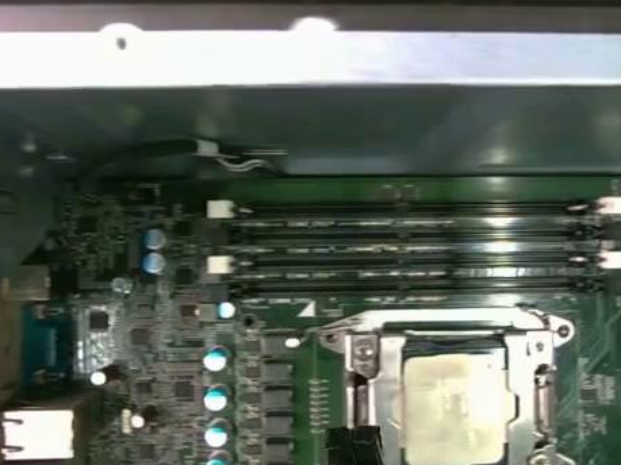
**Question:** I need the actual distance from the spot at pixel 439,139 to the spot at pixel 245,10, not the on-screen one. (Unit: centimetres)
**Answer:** 10.6 centimetres

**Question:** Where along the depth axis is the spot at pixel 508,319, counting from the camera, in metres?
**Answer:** 0.213 metres

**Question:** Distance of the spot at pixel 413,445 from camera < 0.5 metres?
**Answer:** yes

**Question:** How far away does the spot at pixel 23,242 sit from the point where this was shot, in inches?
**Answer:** 6.1 inches

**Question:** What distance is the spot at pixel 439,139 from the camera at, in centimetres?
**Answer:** 16.0 centimetres

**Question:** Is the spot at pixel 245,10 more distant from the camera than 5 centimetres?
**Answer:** yes

